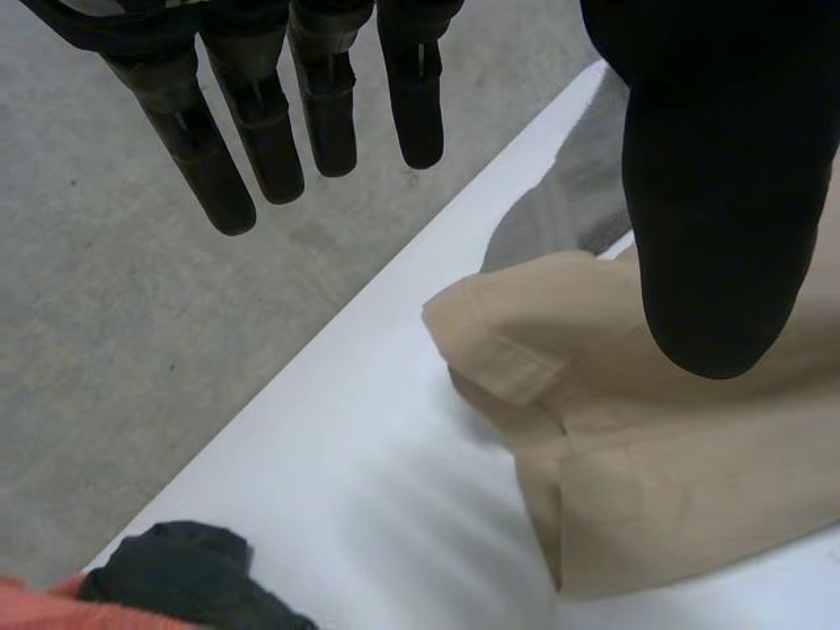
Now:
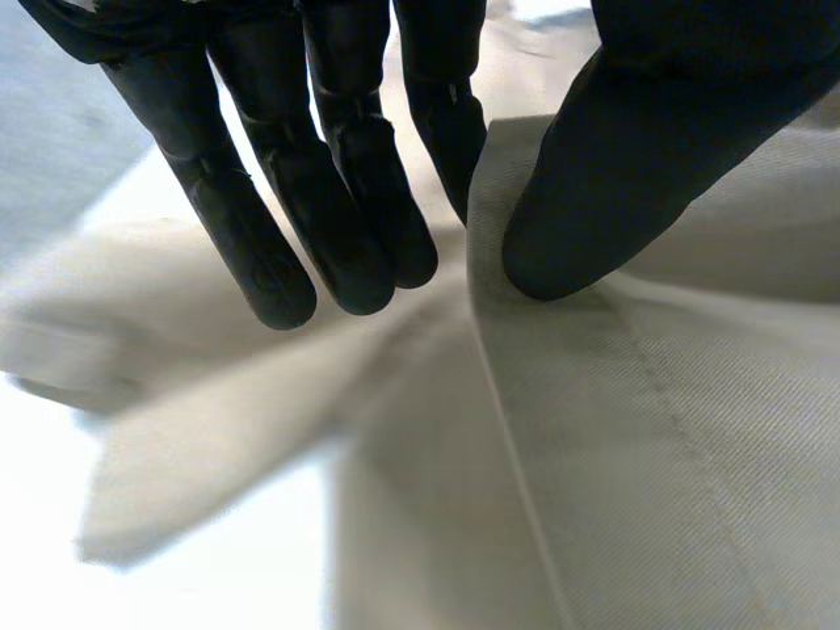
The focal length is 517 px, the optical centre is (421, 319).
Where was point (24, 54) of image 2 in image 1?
[368, 119]
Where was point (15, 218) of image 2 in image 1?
[343, 253]
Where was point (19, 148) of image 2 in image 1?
[353, 196]
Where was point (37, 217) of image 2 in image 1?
[358, 253]
